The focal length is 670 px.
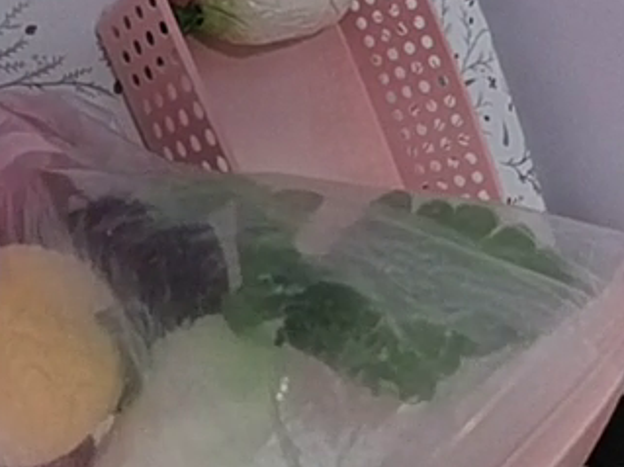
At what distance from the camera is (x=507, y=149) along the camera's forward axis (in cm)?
63.6

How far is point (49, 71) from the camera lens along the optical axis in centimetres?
34.1

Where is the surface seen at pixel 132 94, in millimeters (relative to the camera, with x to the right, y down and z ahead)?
(-101, -78, 359)

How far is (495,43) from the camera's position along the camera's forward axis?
2.260 feet

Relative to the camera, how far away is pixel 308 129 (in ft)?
1.502

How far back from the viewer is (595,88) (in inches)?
25.16

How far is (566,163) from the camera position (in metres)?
0.701

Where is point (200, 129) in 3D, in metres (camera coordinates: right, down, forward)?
(-0.055, -0.051, 0.324)

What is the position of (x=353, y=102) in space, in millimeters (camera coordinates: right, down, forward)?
(30, -97, 489)

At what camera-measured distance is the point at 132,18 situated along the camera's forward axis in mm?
325

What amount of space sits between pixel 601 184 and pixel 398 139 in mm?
315

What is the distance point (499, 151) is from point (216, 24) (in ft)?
1.119

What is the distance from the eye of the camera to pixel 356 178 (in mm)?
484

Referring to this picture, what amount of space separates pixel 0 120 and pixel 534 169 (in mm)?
586

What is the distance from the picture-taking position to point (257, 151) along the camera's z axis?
0.428m
